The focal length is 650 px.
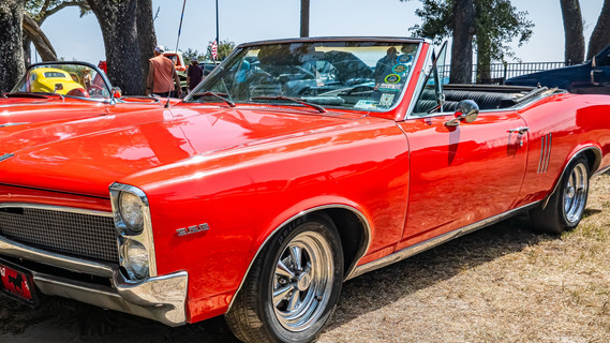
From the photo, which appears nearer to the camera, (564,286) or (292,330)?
(292,330)

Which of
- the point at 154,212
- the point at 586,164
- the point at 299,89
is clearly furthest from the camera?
the point at 586,164

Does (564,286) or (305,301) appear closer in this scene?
(305,301)

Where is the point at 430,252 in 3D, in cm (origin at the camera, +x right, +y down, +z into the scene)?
(92, 60, 483)

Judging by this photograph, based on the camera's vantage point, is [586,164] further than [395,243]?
Yes

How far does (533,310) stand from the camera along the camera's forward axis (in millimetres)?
3766

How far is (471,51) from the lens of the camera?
58.3 ft

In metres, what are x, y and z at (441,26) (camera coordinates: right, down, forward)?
(3.70, -3.96, 17.94)

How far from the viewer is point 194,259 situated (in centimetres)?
250

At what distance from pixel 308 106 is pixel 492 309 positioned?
5.16 feet

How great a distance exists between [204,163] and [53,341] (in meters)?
1.32

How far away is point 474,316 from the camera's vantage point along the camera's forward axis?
3.65 metres

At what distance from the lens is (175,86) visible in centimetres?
1207

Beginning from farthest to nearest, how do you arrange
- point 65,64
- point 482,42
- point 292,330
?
point 482,42 → point 65,64 → point 292,330

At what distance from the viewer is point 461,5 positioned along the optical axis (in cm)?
1731

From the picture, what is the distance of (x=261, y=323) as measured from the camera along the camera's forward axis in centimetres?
285

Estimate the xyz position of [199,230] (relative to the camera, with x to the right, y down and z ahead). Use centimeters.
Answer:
(-41, 23, 249)

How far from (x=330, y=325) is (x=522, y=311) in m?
1.13

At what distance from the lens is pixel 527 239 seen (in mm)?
5239

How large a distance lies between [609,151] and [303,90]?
3.04m

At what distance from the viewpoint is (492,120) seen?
421 cm

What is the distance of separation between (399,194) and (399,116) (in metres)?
0.49

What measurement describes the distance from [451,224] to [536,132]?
1110mm
